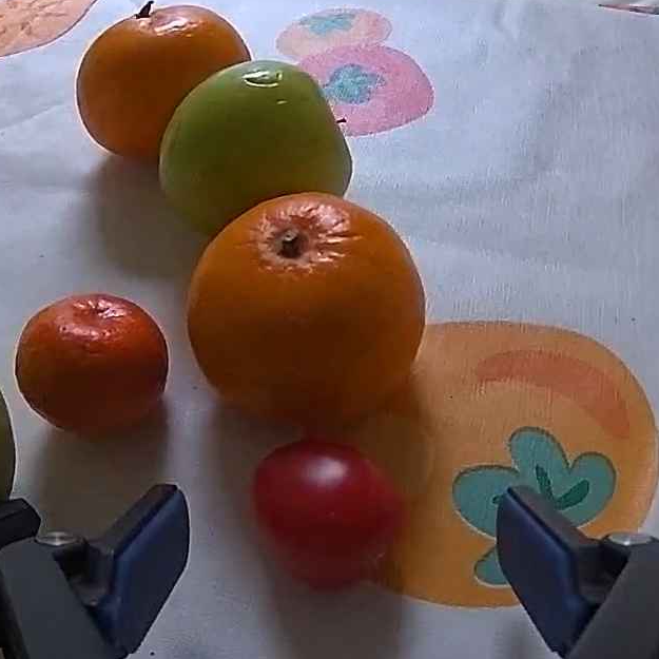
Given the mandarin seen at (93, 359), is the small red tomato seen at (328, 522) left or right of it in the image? Right
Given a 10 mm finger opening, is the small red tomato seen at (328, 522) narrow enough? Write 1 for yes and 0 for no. 0
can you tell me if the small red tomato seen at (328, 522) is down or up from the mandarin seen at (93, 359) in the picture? Down
